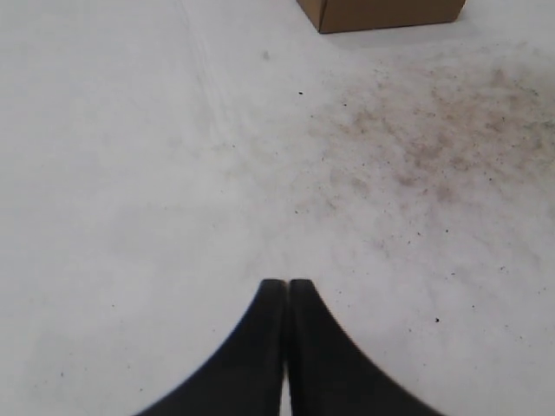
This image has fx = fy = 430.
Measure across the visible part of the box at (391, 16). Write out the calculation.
Physical size: about 15.3 cm
Edges: (308, 16), (457, 16)
Size in the image = 457 - 308 = 149 px
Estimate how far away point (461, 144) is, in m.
0.314
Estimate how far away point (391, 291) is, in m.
0.229
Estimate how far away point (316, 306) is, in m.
0.098
